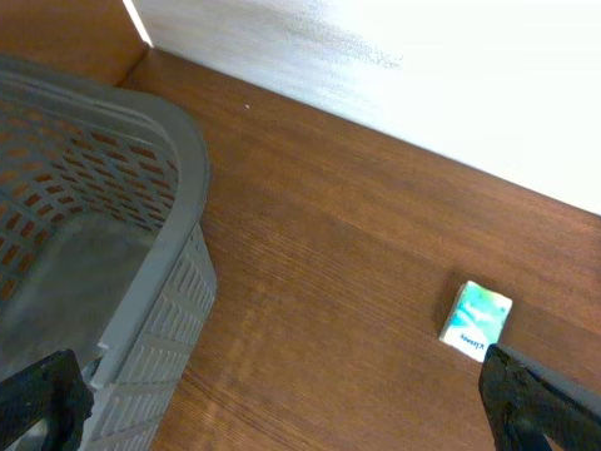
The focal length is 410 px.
The axial distance from the jaws to the small teal packet at pixel 481,307 is 0.302 m.
From the look of it, the grey basket at pixel 45,164 is 0.431 m from the camera.
The lateral move that lines the hand up with the grey basket at pixel 45,164 is 0.256 m to the left.
In this image, the small teal packet at pixel 481,307 sits on the gripper's right.
